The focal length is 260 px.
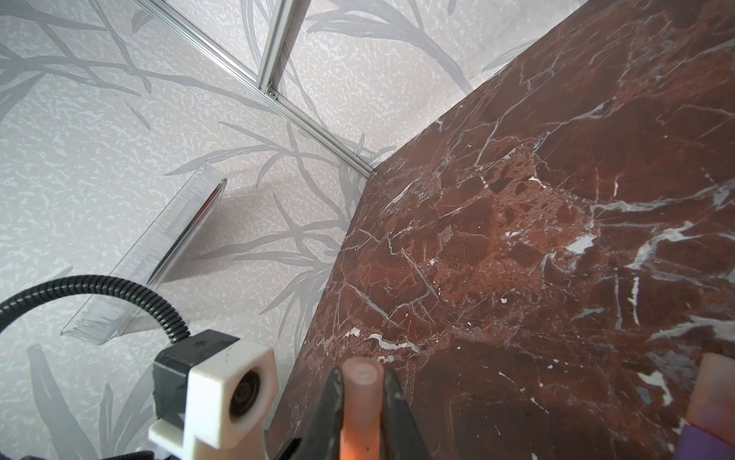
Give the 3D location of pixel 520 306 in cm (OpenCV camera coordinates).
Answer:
(15.0, 6.4, 23.7)

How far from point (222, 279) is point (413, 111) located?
1.988ft

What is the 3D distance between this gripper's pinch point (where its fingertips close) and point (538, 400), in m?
0.18

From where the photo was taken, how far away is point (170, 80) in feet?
2.12

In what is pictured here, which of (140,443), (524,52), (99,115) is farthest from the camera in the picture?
(99,115)

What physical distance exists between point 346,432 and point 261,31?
2.552 ft

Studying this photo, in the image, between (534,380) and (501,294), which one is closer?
(534,380)

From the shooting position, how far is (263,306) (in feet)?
2.14

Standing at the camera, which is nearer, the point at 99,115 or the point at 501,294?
the point at 501,294

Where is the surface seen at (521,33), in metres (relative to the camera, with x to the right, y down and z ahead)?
(0.286, -0.323, 0.450)

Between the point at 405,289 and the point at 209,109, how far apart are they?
26.14 inches

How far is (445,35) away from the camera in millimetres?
495

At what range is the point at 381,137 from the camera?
29.65 inches

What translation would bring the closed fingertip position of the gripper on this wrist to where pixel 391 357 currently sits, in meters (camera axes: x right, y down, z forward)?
(0.045, 0.105, 0.250)

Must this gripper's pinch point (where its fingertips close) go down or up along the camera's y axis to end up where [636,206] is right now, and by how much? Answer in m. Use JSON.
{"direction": "up", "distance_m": 0.070}

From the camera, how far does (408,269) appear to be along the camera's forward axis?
1.338 feet

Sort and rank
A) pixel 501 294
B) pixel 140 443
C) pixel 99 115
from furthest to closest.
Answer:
1. pixel 99 115
2. pixel 140 443
3. pixel 501 294

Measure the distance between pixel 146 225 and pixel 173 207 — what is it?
135 millimetres

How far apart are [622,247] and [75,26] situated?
100.7cm

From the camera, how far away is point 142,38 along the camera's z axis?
24.92 inches

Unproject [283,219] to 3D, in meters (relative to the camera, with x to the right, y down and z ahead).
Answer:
(-0.206, -0.032, 0.721)

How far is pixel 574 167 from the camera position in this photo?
0.26 m

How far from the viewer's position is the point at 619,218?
0.21 metres

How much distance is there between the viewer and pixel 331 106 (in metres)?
0.73

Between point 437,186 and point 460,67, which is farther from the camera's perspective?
point 460,67

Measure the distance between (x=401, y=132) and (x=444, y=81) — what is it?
17.3cm

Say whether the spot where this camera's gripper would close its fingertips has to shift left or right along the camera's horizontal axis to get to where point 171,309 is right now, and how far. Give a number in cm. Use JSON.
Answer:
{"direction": "left", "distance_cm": 10.8}
